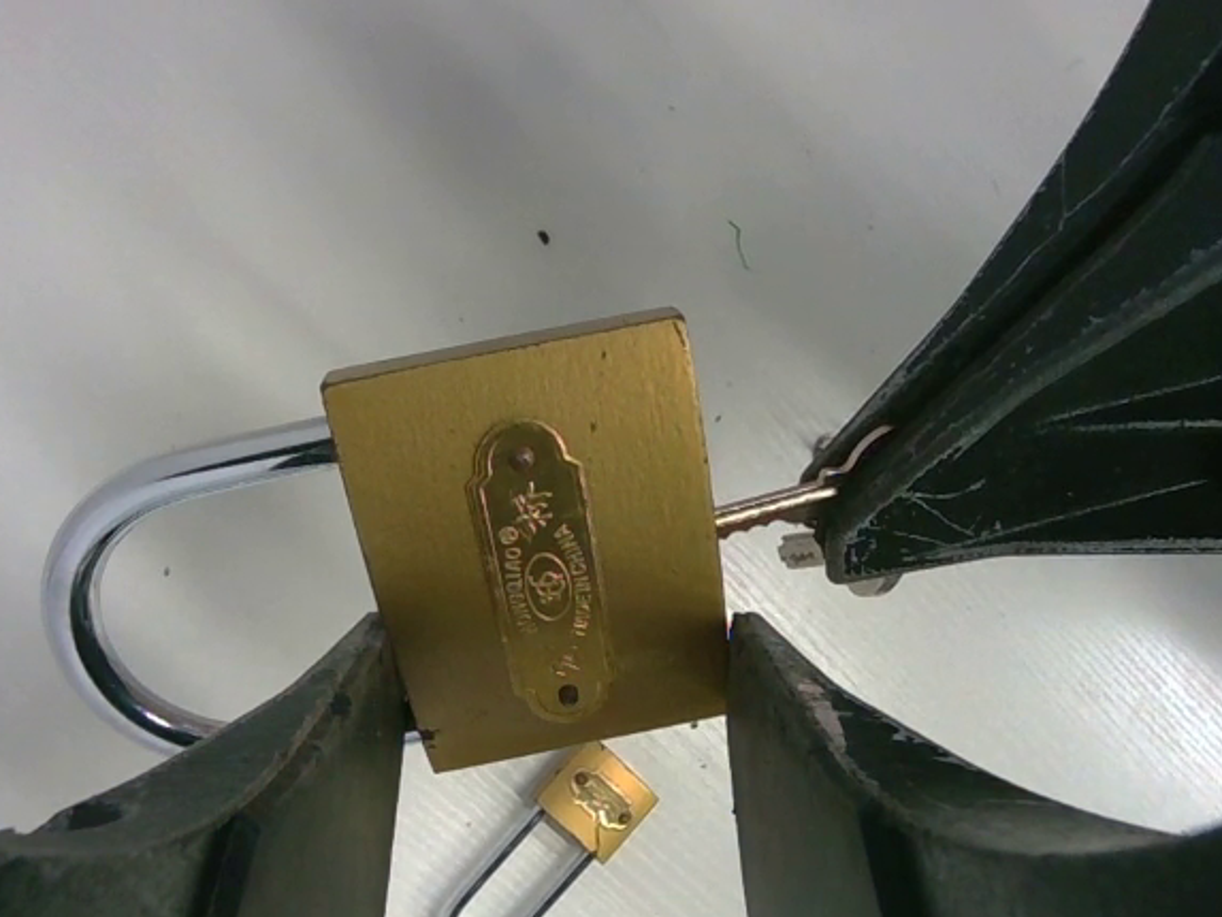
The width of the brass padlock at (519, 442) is 5.0 cm.
